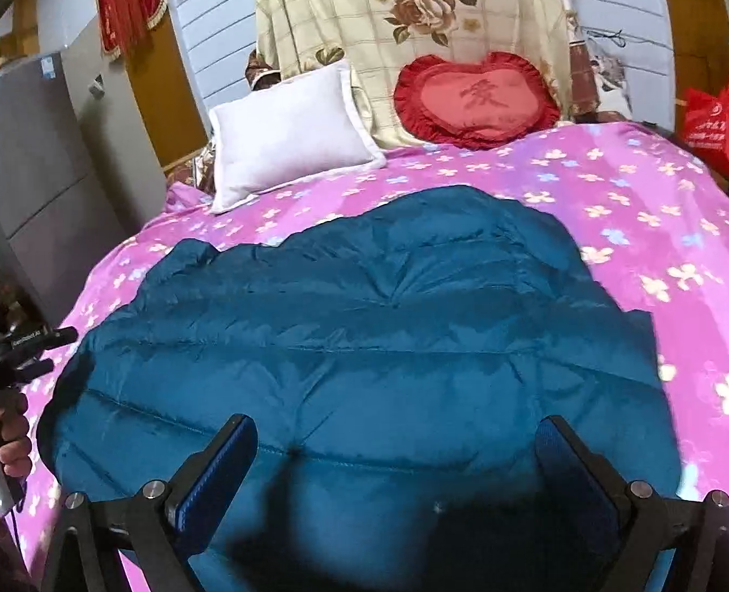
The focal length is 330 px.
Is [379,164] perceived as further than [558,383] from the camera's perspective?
Yes

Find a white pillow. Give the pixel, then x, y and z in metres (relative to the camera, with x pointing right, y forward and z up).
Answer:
(287, 130), at (-0.189, 0.710, 0.397)

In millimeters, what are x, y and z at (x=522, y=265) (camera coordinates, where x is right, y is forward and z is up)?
(99, 192, 21)

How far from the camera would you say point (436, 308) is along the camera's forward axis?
0.580ft

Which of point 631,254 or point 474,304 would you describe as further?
point 631,254

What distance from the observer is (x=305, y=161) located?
70.7 cm

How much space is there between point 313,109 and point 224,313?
681 mm

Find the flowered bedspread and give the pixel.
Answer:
(712,275)

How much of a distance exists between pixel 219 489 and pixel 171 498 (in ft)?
0.06

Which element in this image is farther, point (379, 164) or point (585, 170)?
point (379, 164)

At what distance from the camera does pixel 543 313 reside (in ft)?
0.51

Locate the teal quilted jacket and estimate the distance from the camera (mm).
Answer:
[367, 329], 179 mm

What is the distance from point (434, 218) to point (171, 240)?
26.21 inches

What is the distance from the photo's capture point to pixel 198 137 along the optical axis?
112.6cm

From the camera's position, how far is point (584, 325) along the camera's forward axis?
141mm

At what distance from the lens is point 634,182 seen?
40.3cm

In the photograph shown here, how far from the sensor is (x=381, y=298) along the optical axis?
0.20 metres

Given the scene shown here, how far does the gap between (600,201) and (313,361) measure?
44.6cm

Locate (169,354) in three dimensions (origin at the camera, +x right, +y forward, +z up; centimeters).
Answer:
(-14.6, 21.4, -4.0)

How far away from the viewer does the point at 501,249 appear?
0.664 ft
